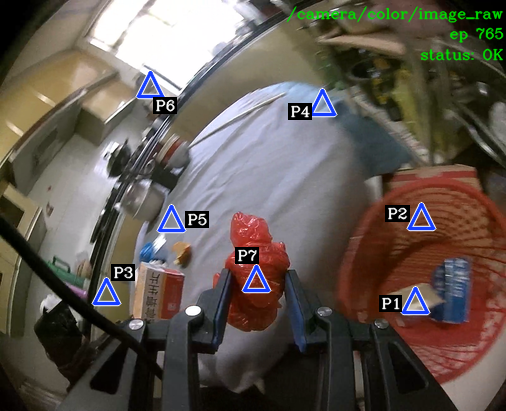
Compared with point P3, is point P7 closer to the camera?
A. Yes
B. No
A

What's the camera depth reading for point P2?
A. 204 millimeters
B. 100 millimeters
A

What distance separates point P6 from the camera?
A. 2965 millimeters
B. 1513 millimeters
B

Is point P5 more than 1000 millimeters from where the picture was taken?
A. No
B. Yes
A

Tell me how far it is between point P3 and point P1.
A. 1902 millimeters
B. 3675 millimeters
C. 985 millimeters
C

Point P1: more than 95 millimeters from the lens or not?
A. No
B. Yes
B

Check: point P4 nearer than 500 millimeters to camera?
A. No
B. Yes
B

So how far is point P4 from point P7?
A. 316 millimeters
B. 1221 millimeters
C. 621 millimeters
A

